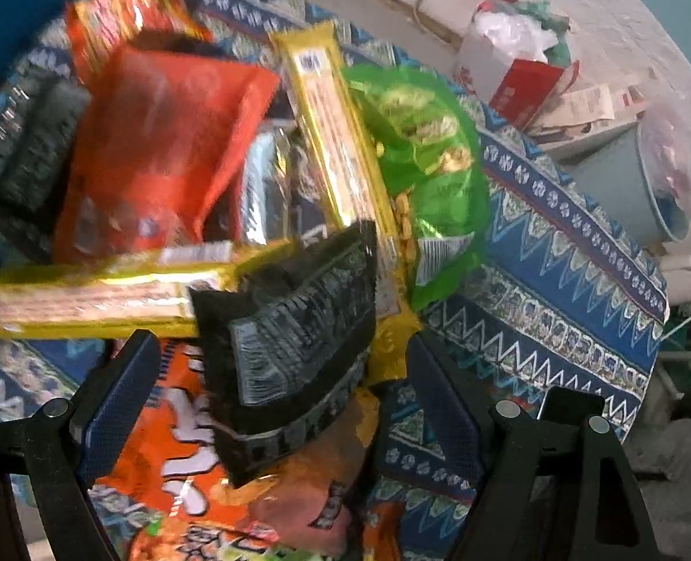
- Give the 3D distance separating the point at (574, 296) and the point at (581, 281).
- about 1.3 cm
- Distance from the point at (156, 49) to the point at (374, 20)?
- about 67.4 cm
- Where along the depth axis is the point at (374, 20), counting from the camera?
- about 63.1 cm
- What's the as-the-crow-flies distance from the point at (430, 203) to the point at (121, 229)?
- about 14.7 cm
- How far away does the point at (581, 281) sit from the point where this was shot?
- about 23.2 cm
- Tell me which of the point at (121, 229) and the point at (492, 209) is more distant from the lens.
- the point at (492, 209)
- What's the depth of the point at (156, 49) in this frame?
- about 14.9 cm
